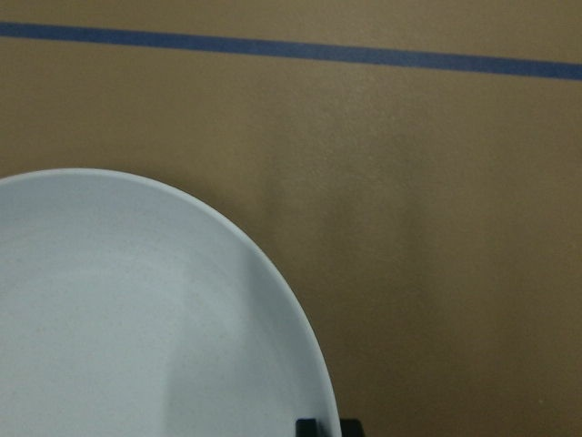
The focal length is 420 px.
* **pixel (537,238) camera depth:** 19 cm
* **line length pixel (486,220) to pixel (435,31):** 11 cm
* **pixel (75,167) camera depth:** 21 cm
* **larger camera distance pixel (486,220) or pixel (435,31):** Pixel (435,31)
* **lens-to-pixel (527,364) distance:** 18 cm
